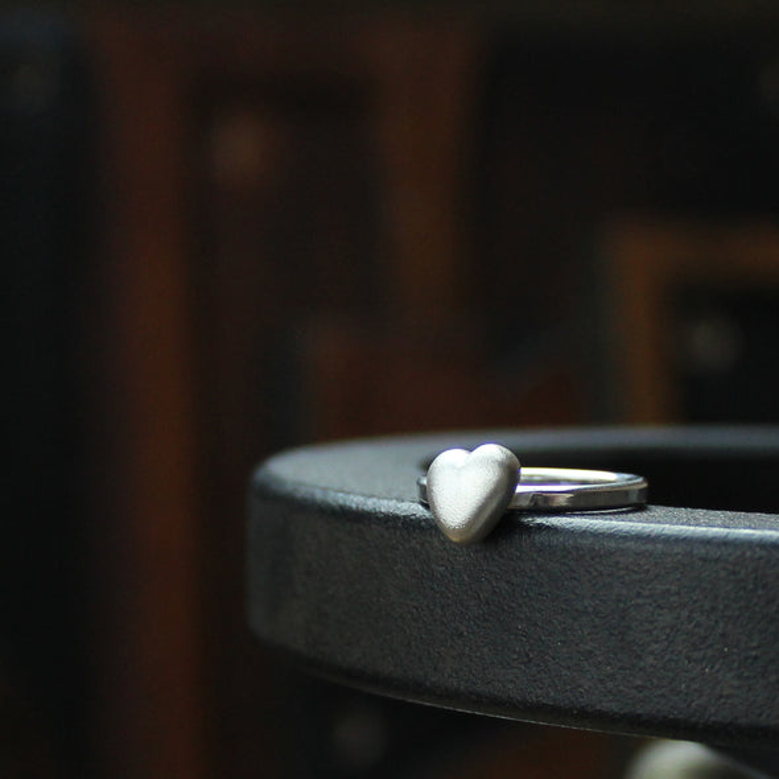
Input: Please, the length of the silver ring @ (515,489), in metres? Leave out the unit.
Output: 0.020
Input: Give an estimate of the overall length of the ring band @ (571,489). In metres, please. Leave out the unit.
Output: 0.020
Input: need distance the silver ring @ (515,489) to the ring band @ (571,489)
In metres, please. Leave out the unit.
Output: 0.005
